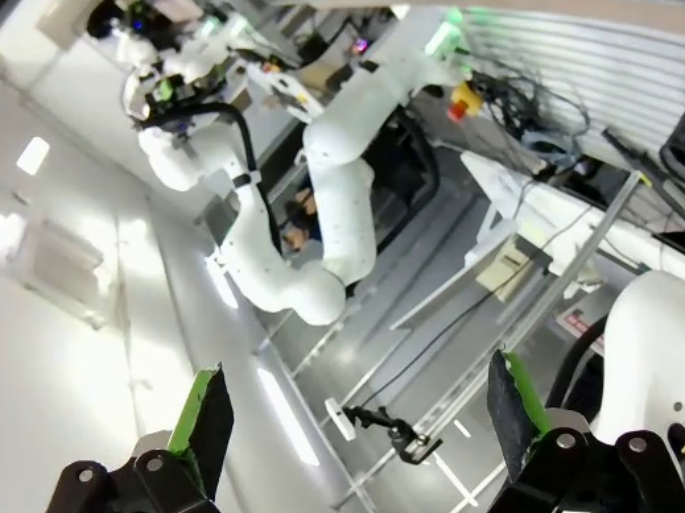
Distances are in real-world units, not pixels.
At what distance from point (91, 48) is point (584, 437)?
6.21 meters

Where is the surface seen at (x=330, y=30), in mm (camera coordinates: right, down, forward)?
(-62, -1160, 2311)

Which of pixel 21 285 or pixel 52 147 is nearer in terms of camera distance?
pixel 21 285

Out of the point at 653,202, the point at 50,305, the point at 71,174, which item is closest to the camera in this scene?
the point at 653,202

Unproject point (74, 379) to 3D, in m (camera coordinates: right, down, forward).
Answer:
(-1.326, 0.613, 2.098)

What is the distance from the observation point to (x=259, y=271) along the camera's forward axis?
3.187ft

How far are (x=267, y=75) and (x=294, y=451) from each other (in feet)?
8.35

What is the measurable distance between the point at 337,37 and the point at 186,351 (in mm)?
2307

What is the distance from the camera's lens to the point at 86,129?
17.051 ft

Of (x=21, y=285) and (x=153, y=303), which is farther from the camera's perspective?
(x=153, y=303)

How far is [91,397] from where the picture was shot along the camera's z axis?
2.10 meters

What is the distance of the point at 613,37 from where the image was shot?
579 mm

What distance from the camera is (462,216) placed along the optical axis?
4707 millimetres

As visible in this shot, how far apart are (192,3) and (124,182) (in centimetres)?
355.1

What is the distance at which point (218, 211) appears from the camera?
609.1cm

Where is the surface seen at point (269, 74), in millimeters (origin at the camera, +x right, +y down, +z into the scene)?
(-417, -1041, 2622)

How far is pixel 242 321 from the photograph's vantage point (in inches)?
183.57

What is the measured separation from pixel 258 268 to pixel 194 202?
535.2 centimetres

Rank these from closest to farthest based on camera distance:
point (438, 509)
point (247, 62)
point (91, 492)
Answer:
1. point (91, 492)
2. point (247, 62)
3. point (438, 509)

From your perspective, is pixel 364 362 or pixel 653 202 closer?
pixel 653 202

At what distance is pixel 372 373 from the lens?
14.019ft

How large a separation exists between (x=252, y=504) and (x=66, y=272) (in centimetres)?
183.1

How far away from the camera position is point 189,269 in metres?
4.66
